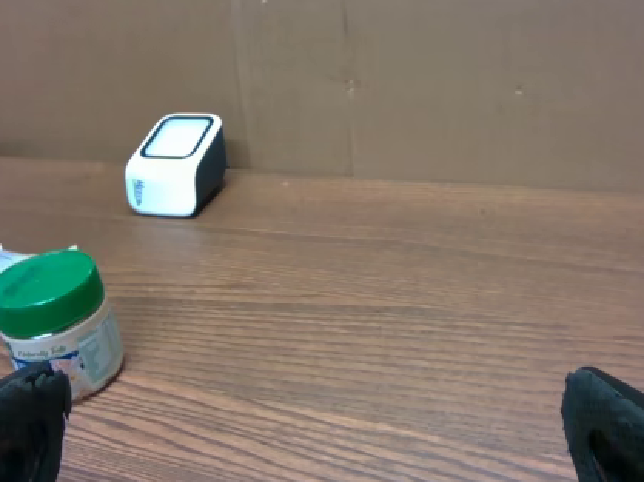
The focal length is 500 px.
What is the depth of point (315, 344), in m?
0.373
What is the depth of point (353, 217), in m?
0.551
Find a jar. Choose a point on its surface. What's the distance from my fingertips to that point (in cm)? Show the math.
Where the fingertips would meet: pixel (324, 391), depth ≈ 9.5 cm
Jar: pixel (50, 308), depth ≈ 29.9 cm
Forward = object depth − fingertip depth = 29.9 − 9.5 = 20.4 cm
Right of the fingertips ≈ -16.6 cm
Down from the fingertips ≈ 2.6 cm
Total distance = √(forward² + right² + down²) = √(20.4² + (-16.6)² + 2.6²) = 26.4 cm
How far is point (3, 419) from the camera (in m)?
0.074
